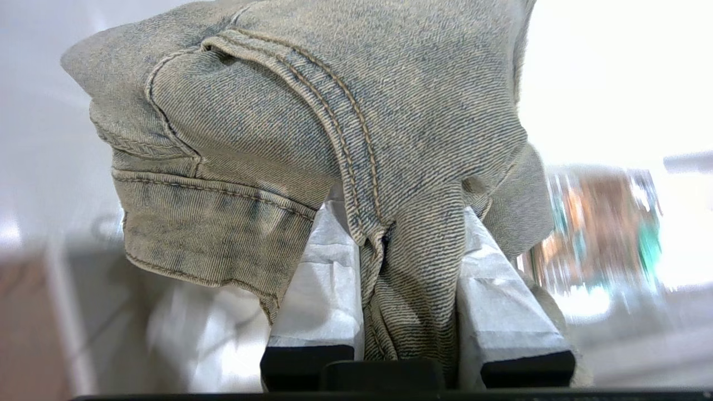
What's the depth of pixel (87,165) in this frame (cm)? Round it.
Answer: 35
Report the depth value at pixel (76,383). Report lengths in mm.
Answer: 404
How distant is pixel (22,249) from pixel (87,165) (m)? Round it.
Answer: 0.10
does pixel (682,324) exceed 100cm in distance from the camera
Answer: nope
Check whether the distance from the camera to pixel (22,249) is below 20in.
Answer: yep
